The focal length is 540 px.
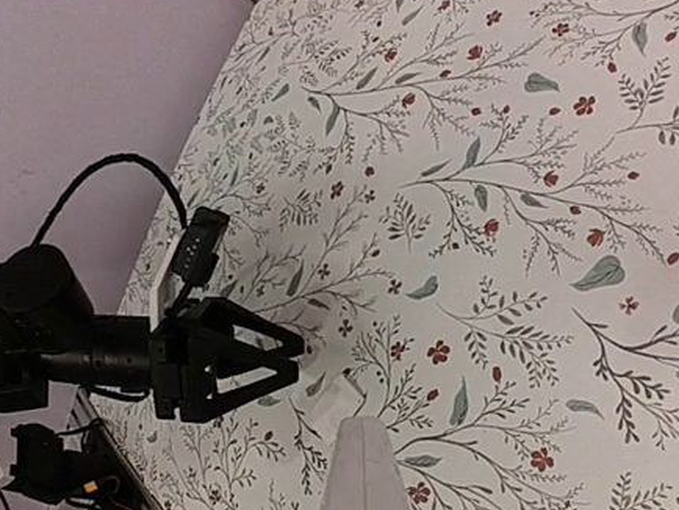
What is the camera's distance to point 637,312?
0.882ft

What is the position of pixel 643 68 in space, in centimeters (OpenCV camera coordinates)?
(20.7, -13.1, 31.1)

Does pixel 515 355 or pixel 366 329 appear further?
pixel 366 329

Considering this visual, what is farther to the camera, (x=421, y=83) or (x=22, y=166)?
(x=22, y=166)

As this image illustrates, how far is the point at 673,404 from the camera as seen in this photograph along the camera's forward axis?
23.6 centimetres

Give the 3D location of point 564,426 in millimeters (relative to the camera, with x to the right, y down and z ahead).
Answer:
(128, 97, 277)

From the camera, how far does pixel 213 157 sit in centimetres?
70.1

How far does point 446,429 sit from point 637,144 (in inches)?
8.74

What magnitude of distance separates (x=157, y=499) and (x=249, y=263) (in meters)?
0.287

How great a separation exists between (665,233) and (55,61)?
786 millimetres

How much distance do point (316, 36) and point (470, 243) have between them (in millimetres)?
386

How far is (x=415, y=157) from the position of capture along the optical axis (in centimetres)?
43.4

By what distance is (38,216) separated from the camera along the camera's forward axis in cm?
71.0

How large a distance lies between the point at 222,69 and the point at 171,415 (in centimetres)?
60.6

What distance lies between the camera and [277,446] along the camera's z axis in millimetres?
430

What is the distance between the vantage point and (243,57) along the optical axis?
0.760 metres

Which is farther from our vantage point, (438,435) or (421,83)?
(421,83)

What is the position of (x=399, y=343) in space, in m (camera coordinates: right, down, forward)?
(0.043, 0.064, 0.380)

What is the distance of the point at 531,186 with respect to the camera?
13.67 inches

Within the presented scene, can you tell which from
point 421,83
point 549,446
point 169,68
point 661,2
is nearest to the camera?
point 549,446

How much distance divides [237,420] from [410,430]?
19.9 centimetres

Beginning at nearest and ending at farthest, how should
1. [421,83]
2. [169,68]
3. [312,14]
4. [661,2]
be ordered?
[661,2]
[421,83]
[312,14]
[169,68]

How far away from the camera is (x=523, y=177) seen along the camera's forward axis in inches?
13.95
